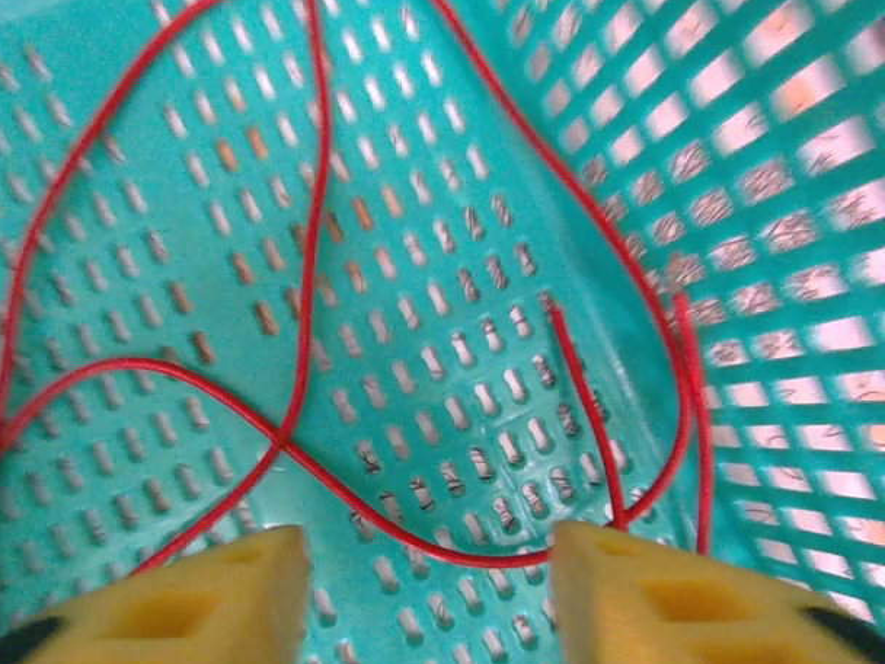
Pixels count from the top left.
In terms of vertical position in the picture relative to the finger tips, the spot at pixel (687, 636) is further down.
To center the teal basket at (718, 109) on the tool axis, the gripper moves 0.055 metres right and 0.065 metres up.
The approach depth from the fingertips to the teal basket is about 0.046 metres.
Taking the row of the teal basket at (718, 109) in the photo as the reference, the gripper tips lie below it.
